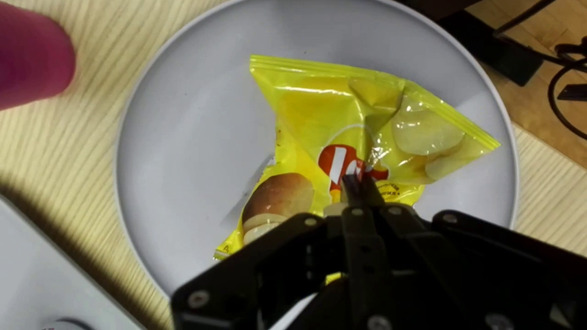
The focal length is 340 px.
point column 164, row 279 camera depth (cm) ... 25.9
estimated depth of point column 247, row 59 (cm) ... 21.5
proximity winner point column 102, row 236 vs point column 27, row 36 ... point column 27, row 36
distance between point column 164, row 279 and point column 102, row 236 (cm) ... 6.0
point column 239, row 116 camera distance (cm) ... 22.3
estimated depth of point column 5, row 204 (cm) ... 24.4
